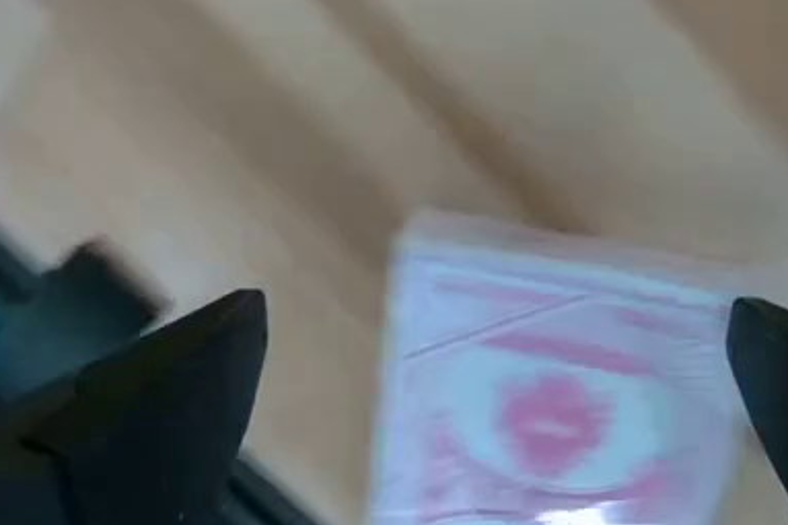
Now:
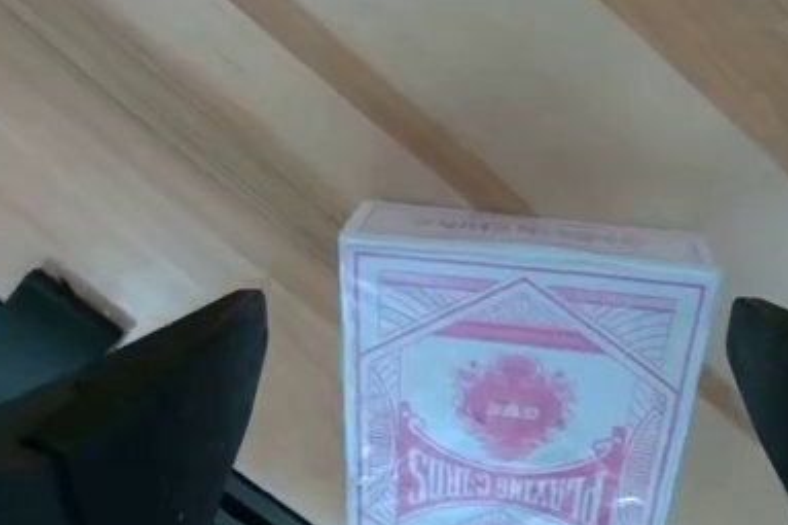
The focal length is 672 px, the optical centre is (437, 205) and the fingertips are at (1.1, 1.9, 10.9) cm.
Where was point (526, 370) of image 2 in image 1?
[569, 387]
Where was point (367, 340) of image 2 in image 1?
[411, 345]
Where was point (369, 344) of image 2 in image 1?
[413, 349]
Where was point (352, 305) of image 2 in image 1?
[401, 309]
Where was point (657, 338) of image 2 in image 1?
[702, 367]
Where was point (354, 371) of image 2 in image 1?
[395, 375]
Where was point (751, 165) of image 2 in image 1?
out of view
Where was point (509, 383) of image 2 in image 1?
[550, 400]
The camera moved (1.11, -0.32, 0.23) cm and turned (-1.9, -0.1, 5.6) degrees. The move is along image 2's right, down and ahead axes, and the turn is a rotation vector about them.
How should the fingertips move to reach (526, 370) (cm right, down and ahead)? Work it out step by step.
In image 1: (569, 387)
Lens distortion: small
Corrected for the turn = (569, 387) rotated by (1.9, 0.1, -5.6) degrees = (585, 350)
Shift in x = 585 - 526 = 59 px
Pixels from centre = 585 - 437 = 148 px
Depth = (focal length · move right - pixels from centre · move ahead) / shift = (672 · 1.11 - 148 · 0.23) / 59 = (745.92 - 34.04) / 59 = 711.88 / 59 = 12.1 cm
Right of the camera = (x - centre x) · depth / focal length = (526 - 437) · 12.1 / 672 = 1.6 cm
Down from the camera = (y - centre y) · depth / focal length = (370 - 205) · 12.1 / 672 = 3.0 cm
Offset = (right, down, depth) - fingertips = (1.6, 3.0, 12.1) - (1.1, 1.9, 10.9) = (0.5, 1.1, 1.2) cm
Between the fingers? maybe
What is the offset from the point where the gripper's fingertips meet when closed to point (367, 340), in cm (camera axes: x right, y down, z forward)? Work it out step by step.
In image 1: (411, 345)
Lens distortion: small
Corrected for the turn = (411, 345) rotated by (1.9, 0.1, -5.6) degrees = (425, 324)
Shift in x = 425 - 367 = 58 px
Pixels from centre = 425 - 437 = -12 px
Depth = (focal length · move right - pixels from centre · move ahead) / shift = (672 · 1.11 - (-12) · 0.23) / 58 = (745.92 - (-2.76)) / 58 = 748.68 / 58 = 12.9 cm
Right of the camera = (x - centre x) · depth / focal length = (367 - 437) · 12.9 / 672 = -1.3 cm
Down from the camera = (y - centre y) · depth / focal length = (340 - 205) · 12.9 / 672 = 2.6 cm
Offset = (right, down, depth) - fingertips = (-1.3, 2.6, 12.9) - (1.1, 1.9, 10.9) = (-2.4, 0.7, 2.0) cm
Between the fingers? no
